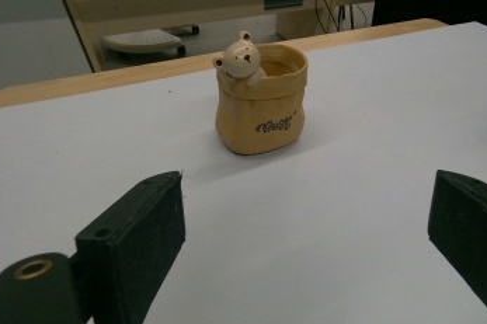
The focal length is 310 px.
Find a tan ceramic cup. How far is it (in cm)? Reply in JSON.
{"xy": [258, 118], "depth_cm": 25.9}
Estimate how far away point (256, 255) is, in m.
0.211
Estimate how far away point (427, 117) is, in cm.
34.3
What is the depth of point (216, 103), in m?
0.353
